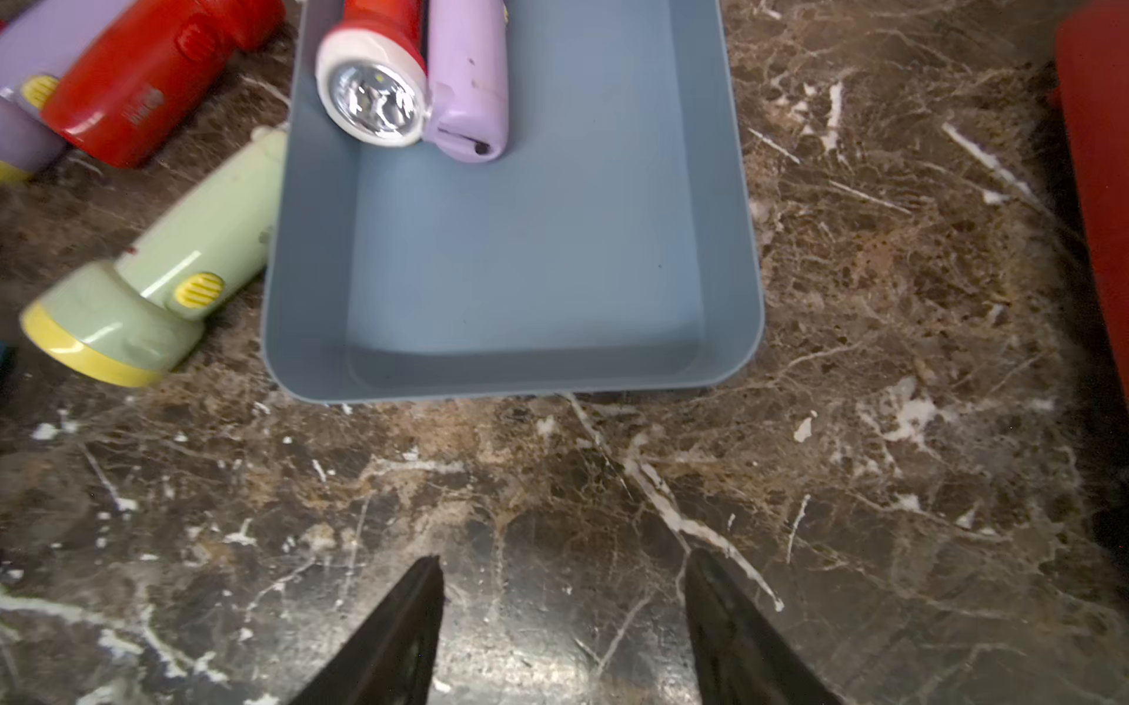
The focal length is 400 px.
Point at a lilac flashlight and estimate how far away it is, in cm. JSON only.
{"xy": [468, 71], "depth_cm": 16.9}
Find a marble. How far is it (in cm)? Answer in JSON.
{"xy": [899, 471], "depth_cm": 16.8}
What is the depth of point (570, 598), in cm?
16.4
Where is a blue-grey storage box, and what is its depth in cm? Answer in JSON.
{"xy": [558, 268], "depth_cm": 19.2}
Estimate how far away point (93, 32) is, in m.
0.198
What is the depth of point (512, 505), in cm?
17.2
